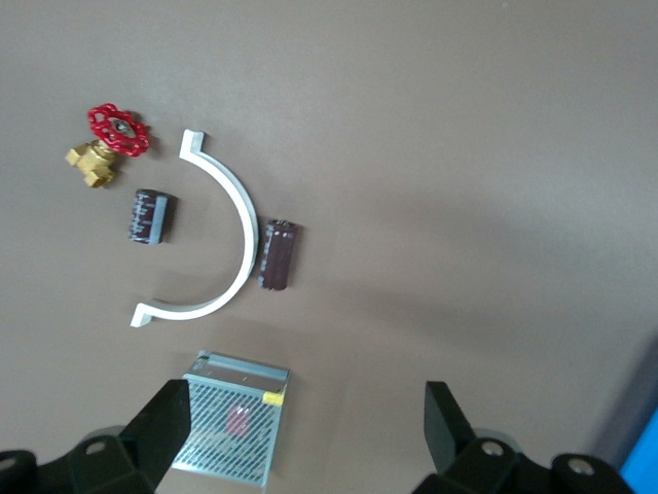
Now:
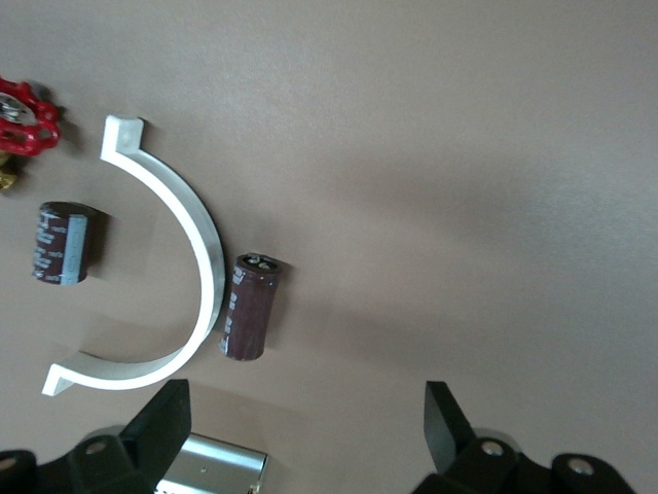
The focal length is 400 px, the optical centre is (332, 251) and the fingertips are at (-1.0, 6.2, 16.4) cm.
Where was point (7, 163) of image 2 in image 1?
[112, 164]
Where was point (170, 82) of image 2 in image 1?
[221, 107]
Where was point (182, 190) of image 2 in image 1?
[230, 178]
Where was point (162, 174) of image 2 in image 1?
[217, 167]
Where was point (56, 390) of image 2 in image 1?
[141, 323]
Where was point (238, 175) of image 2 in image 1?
[266, 166]
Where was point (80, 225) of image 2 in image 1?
[163, 203]
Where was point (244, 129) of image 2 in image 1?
[270, 135]
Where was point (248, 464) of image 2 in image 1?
[276, 376]
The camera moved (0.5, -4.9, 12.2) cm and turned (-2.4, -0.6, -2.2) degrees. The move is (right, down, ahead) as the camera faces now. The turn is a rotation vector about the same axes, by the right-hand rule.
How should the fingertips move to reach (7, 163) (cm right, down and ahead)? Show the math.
Same point in image 1: (112, 164)
Lens distortion: small
Corrected for the turn = (112, 164) rotated by (2.4, 0.6, 2.2) degrees = (119, 138)
Disparity in x = 119 - 7 = 112 px
Pixels from centre = 119 - 332 = -213 px
Depth = (focal length * move right - pixels from centre * move ahead) / disparity = (400 * 0.5 - (-213) * 12.2) / 112 = (200 - (-2598.6)) / 112 = 2798.6 / 112 = 25.0 cm
Right of the camera: about -20.5 cm
Down from the camera: about -5.6 cm
From the fingertips = (right, down, depth) - fingertips = (-20.5, -5.6, 25.0) - (-1.0, 6.2, 16.4) = (-19.5, -11.8, 8.6) cm
Is that point where the fingertips would close? no
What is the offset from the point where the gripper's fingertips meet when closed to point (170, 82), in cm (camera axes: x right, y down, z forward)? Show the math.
Same point in image 1: (221, 107)
Lens distortion: small
Corrected for the turn = (221, 107) rotated by (2.4, 0.6, 2.2) degrees = (230, 84)
Disparity in x = 230 - 170 = 60 px
Pixels from centre = 230 - 332 = -102 px
Depth = (focal length * move right - pixels from centre * move ahead) / disparity = (400 * 0.5 - (-102) * 12.2) / 60 = (200 - (-1244.4)) / 60 = 1444.4 / 60 = 24.1 cm
Right of the camera = (x - centre x) * depth / focal length = (170 - 332) * 24.1 / 400 = -9.8 cm
Down from the camera = (y - centre y) * depth / focal length = (82 - 251) * 24.1 / 400 = -10.2 cm
From the fingertips = (right, down, depth) - fingertips = (-9.8, -10.2, 24.1) - (-1.0, 6.2, 16.4) = (-8.8, -16.4, 7.7) cm
Is that point where the fingertips would close? no
